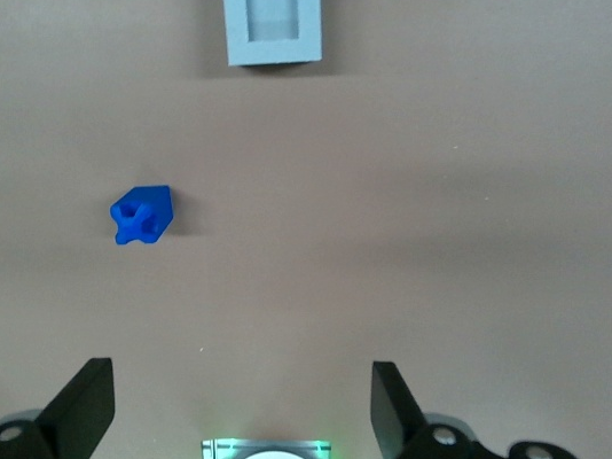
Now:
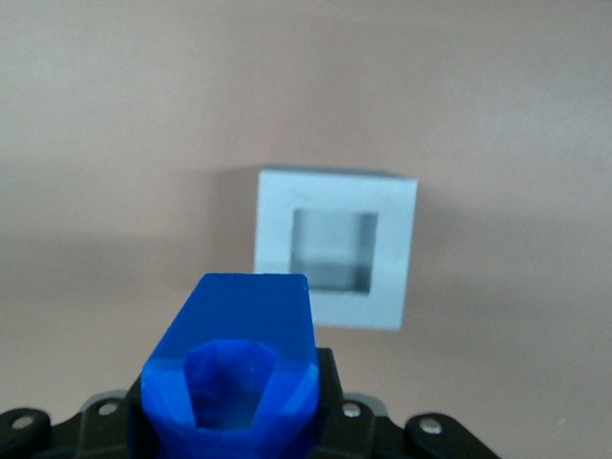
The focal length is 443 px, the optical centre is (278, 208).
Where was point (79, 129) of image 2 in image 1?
out of view
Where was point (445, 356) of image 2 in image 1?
[370, 105]
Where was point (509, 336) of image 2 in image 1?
[413, 86]
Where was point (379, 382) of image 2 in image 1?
[329, 130]
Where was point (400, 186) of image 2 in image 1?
out of view
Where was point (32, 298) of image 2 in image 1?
[91, 98]
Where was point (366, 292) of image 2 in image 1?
[297, 37]
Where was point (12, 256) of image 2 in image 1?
[74, 70]
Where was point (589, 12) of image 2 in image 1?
out of view
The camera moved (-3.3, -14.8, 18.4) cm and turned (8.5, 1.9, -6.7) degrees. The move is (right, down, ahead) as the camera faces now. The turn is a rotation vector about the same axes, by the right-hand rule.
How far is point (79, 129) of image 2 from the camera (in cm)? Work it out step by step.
Same point in image 1: out of view, so can't triangulate
Estimated depth ≈ 32.3 cm
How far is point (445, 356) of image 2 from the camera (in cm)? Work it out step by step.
Same point in image 1: (370, 105)
Lens distortion: small
Without the rotation = (370, 105) rotated by (-8.5, -1.9, 6.7) degrees = (360, 183)
Disparity in y = 183 - 356 = -173 px
Pixels from centre = 183 - 208 = -25 px
Depth = (focal length · move down - pixels from centre · move ahead) / disparity = (443 · (-14.8) - (-25) · 18.4) / (-173) = (-6556.4 - (-460)) / (-173) = -6096.4 / (-173) = 35.2 cm
